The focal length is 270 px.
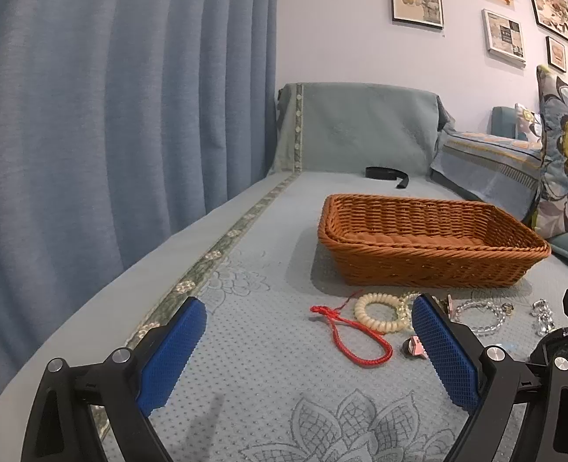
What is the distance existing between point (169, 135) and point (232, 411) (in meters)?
0.63

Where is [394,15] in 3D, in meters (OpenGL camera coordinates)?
(0.570, 1.178, -1.019)

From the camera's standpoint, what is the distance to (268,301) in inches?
10.66

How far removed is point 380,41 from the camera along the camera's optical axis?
111.5 centimetres

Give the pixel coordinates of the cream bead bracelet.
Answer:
(380, 312)

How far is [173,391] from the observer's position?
0.534 ft

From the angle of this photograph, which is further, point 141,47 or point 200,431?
point 141,47

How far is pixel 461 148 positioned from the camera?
85.5 centimetres

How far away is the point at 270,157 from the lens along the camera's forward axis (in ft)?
4.22

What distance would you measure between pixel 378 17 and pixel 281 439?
167.0 cm

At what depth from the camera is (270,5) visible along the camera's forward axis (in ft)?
3.48

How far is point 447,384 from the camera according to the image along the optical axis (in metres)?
0.07

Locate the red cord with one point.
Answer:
(354, 338)

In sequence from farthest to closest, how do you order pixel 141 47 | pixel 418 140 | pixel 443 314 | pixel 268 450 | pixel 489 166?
pixel 418 140 → pixel 489 166 → pixel 141 47 → pixel 268 450 → pixel 443 314

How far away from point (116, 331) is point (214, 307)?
0.12m

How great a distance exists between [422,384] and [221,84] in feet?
2.81

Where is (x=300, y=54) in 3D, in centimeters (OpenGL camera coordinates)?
(7.1, 95.1, -123.3)

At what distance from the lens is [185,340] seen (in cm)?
9.4

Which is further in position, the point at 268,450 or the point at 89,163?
the point at 89,163
